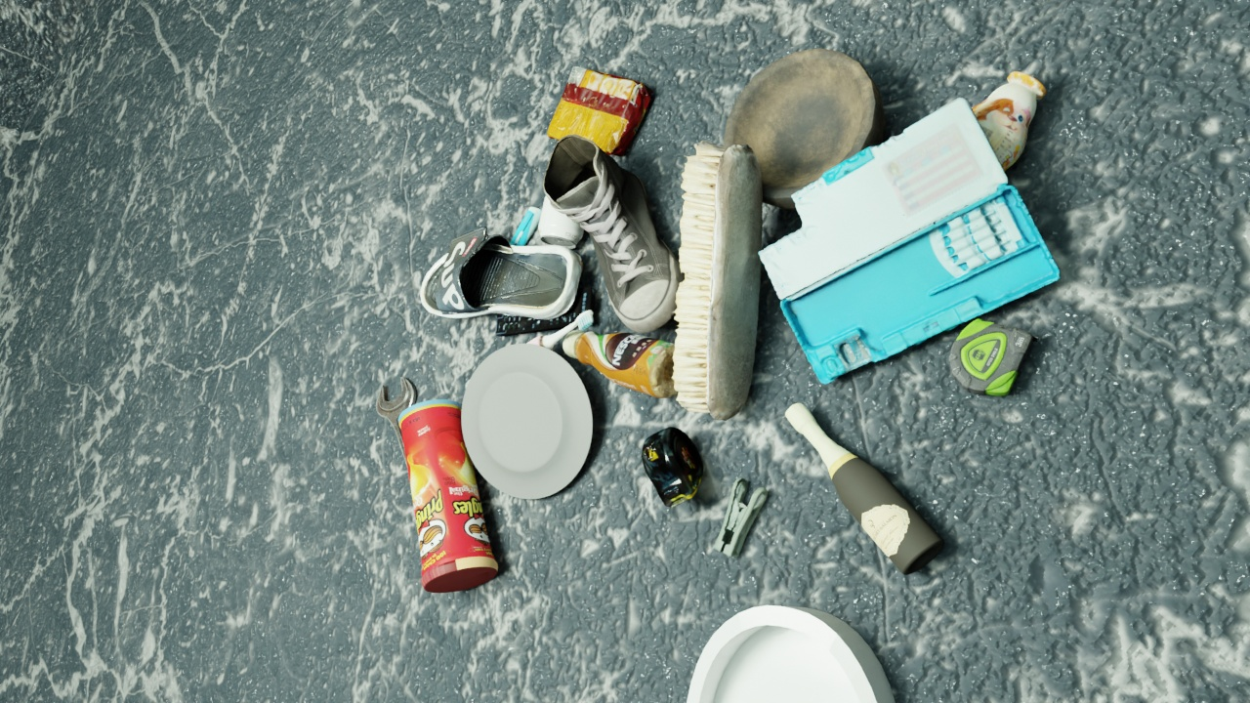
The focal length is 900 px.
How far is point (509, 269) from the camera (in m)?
1.073
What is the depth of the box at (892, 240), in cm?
80.9
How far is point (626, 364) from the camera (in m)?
0.957
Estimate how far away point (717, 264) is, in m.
0.851
